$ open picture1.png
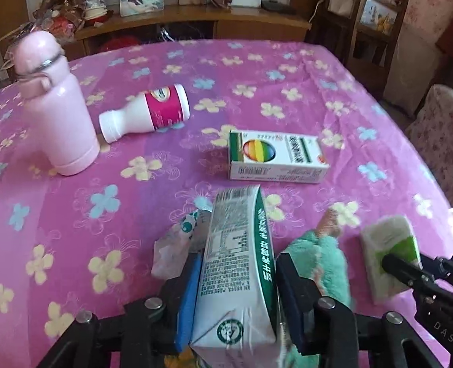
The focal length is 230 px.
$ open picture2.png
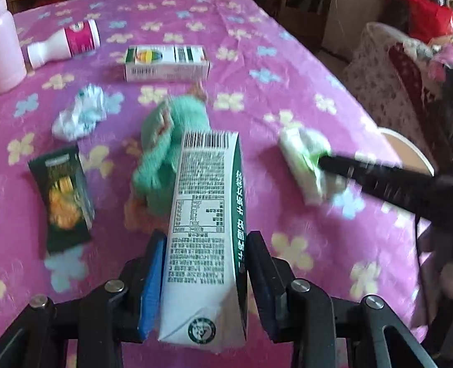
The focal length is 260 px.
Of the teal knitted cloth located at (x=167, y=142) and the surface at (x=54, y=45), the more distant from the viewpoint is the surface at (x=54, y=45).
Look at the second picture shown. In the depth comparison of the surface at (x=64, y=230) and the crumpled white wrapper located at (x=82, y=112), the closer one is the surface at (x=64, y=230).
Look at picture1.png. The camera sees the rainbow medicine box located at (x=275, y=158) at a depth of 0.23 m.
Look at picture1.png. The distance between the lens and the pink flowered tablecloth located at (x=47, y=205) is 0.21 m.
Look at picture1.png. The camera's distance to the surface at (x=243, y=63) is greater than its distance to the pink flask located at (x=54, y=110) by 0.26 m.
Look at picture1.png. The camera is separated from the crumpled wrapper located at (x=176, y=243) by 0.16 m.
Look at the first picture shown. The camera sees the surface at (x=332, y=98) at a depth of 0.38 m.
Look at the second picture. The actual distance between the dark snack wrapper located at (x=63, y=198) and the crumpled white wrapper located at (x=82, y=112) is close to 0.08 m.
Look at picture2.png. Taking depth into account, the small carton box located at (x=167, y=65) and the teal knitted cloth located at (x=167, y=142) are 0.15 m apart.
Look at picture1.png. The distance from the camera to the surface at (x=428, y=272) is 0.14 m.
